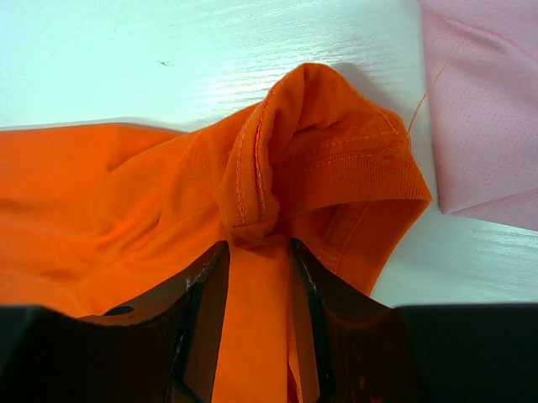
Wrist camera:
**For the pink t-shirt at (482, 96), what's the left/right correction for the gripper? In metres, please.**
Right: 0.077 m.

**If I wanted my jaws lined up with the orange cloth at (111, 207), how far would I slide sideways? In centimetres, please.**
Left: 8.8 cm.

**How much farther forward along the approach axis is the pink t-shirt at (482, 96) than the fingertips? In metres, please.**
Roughly 0.018 m.

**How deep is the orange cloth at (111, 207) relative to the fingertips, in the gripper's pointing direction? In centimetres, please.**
Roughly 4.2 cm.

